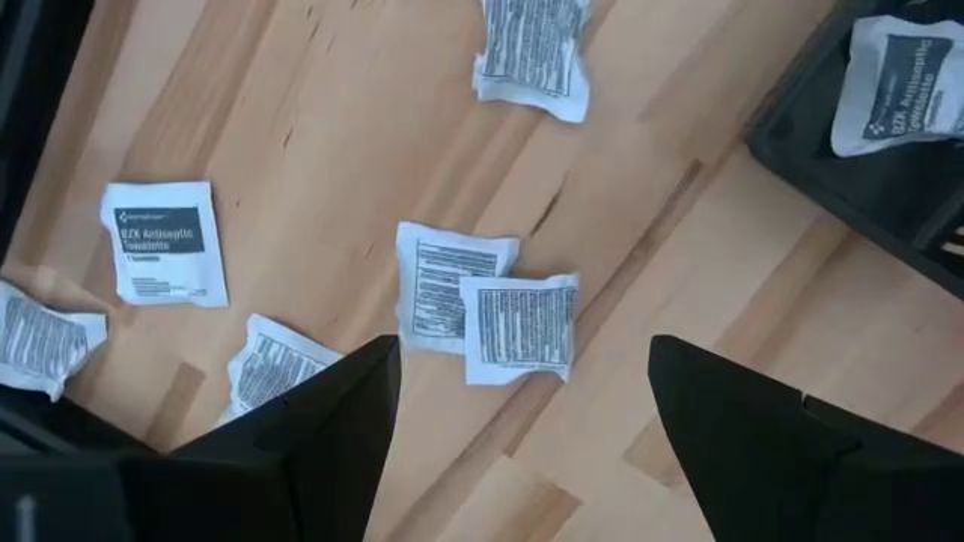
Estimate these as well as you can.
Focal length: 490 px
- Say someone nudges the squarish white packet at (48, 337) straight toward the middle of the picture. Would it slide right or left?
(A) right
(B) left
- A
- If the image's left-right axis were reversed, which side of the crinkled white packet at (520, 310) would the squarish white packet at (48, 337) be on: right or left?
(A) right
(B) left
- A
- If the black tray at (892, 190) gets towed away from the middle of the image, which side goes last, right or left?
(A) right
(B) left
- B
